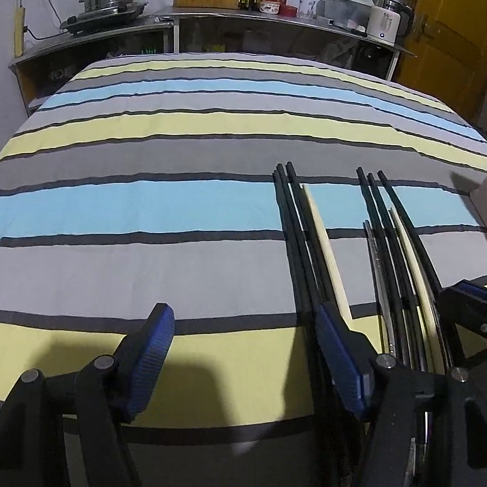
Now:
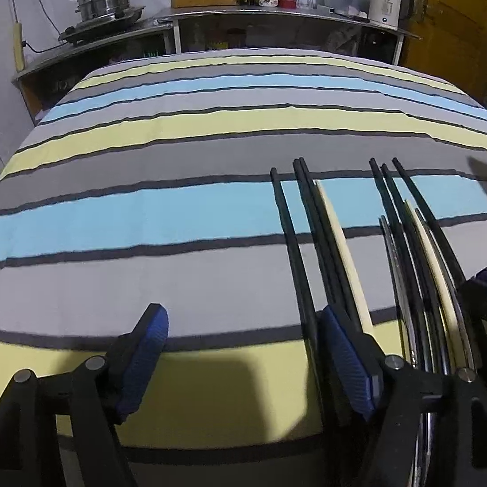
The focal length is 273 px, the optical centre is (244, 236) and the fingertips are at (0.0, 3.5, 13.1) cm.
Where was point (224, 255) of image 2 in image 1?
[219, 247]
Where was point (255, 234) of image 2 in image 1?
[249, 229]
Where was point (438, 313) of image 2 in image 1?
[416, 312]
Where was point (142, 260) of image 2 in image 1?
[139, 247]
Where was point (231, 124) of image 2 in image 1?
[227, 126]
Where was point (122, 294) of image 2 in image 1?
[119, 278]
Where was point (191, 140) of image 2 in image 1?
[189, 138]
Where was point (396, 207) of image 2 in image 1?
[380, 213]
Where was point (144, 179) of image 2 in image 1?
[142, 170]
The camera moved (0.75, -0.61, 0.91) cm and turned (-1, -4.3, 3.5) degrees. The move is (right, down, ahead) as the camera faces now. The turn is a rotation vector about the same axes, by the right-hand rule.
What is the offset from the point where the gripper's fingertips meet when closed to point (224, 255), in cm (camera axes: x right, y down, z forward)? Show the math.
Same point in image 1: (219, 247)
Lens distortion: small
Without the rotation = (219, 247) rotated by (1, 4.3, -3.5) degrees = (240, 243)
Parallax in x = 240 - 224 = 16 px
Pixels from centre = 240 - 244 = -4 px
Depth = (focal length * move right - pixels from centre * move ahead) / parallax = (273 * 0.75 - (-4) * 0.91) / 16 = (204.75 - (-3.64)) / 16 = 208.39 / 16 = 13.0 cm
Right of the camera = (x - centre x) * depth / focal length = (224 - 244) * 13.0 / 273 = -1.0 cm
Down from the camera = (y - centre y) * depth / focal length = (255 - 236) * 13.0 / 273 = 0.9 cm
Offset = (right, down, depth) - fingertips = (-1.0, 0.9, 13.0) - (0.0, 3.5, 13.1) = (-1.0, -2.6, -0.1) cm
Between the fingers? no
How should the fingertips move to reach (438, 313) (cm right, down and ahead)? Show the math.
Same point in image 1: (416, 312)
Lens distortion: too large to triangulate
Estimated depth ~ 11.5 cm
Right of the camera ~ 10.5 cm
Down from the camera ~ 4.1 cm
Offset = (right, down, depth) - fingertips = (10.5, 4.1, 11.5) - (0.0, 3.5, 13.1) = (10.5, 0.6, -1.6) cm
Between the fingers? no
